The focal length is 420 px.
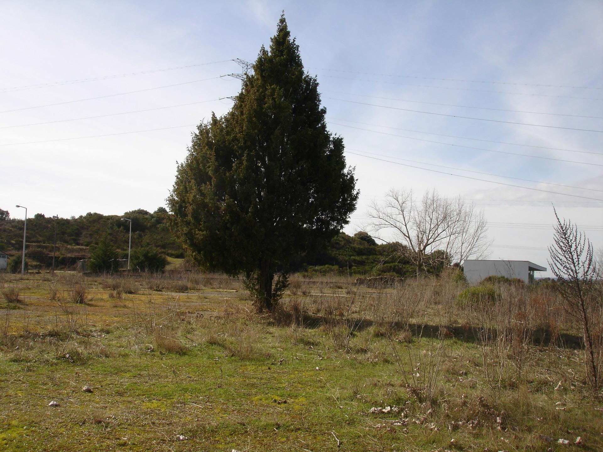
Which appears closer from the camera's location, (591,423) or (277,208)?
(591,423)

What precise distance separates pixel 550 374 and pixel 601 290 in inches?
87.6

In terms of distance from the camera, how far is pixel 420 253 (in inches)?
1441

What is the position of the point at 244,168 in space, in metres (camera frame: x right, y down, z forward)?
(-1.59, -1.62, 11.70)

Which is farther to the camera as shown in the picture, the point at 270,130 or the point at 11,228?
the point at 11,228

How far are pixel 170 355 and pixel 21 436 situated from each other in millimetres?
3481

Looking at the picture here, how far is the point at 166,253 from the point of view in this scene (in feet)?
178

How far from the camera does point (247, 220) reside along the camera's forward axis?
11.5 meters

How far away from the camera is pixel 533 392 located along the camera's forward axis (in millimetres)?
5461

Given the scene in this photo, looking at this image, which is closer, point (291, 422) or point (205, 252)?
point (291, 422)

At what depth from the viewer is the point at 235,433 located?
3.81 meters

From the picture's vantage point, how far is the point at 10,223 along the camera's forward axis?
204 feet

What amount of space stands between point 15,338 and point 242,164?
691 centimetres

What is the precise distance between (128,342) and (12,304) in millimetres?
7438

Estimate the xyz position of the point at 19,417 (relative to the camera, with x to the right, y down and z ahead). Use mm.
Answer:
(-2594, 1760, 3846)

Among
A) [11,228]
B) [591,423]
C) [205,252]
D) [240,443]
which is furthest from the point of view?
[11,228]

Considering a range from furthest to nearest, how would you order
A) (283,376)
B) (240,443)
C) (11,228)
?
(11,228) → (283,376) → (240,443)

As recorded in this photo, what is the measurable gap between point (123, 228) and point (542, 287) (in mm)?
60261

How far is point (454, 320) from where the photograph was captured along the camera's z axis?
495 inches

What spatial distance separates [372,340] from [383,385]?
3654 millimetres

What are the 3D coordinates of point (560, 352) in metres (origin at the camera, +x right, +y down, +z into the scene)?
(4.99, 2.43, 8.06)

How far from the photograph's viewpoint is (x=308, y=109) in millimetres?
13297

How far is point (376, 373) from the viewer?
6.27m
